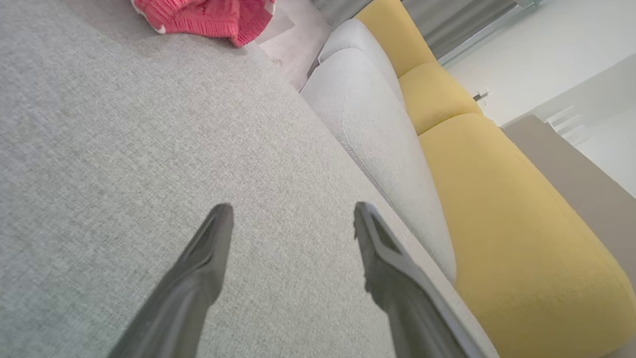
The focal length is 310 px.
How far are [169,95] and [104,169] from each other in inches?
3.04

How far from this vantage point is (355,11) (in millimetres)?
3369

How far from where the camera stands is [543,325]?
0.755m

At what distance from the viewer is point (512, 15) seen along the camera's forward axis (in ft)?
10.203

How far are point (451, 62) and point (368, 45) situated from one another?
1633mm

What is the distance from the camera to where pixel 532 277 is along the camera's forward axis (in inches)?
30.57

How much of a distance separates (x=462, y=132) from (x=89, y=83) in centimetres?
155.5

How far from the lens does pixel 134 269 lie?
0.438 feet

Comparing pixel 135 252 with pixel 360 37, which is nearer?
pixel 135 252

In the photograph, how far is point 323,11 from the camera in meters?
3.388

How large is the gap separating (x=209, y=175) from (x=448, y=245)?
31.35 inches

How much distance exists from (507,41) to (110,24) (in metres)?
3.227

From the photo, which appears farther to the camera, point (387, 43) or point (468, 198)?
point (387, 43)

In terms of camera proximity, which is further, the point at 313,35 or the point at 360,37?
the point at 313,35

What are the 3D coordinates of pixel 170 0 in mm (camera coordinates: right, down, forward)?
(-95, -116, 192)

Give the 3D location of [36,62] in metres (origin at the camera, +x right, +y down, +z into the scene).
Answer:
(-0.138, -0.058, 0.138)

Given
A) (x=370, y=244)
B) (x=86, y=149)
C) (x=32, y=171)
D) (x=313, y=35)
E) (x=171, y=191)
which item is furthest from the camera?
(x=313, y=35)

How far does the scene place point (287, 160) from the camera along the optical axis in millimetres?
278

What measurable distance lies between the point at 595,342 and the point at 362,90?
0.886 metres

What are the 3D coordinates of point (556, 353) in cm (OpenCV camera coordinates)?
(60.8, 44.7, 79.6)

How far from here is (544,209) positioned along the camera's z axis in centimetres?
91.6

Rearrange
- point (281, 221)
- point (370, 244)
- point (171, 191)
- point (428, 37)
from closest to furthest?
point (370, 244)
point (171, 191)
point (281, 221)
point (428, 37)

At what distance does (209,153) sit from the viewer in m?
0.203
